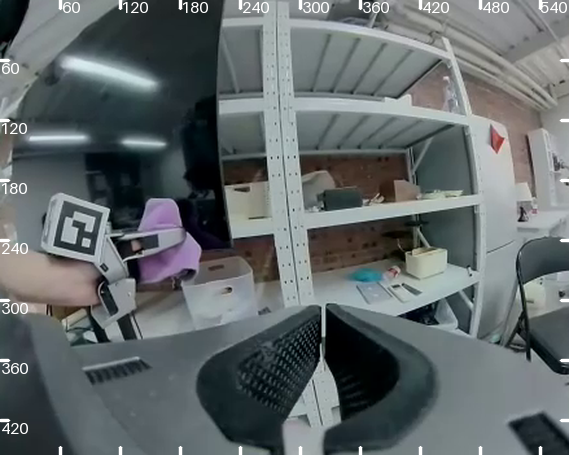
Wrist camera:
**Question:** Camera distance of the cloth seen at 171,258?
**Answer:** 307mm

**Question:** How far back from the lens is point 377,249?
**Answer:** 1395mm

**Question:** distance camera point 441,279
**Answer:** 805mm

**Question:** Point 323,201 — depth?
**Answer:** 735mm

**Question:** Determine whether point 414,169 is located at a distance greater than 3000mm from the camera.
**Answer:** no

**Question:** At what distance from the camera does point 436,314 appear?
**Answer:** 853mm

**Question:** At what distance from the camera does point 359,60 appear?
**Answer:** 816mm

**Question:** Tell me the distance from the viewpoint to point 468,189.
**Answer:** 821mm

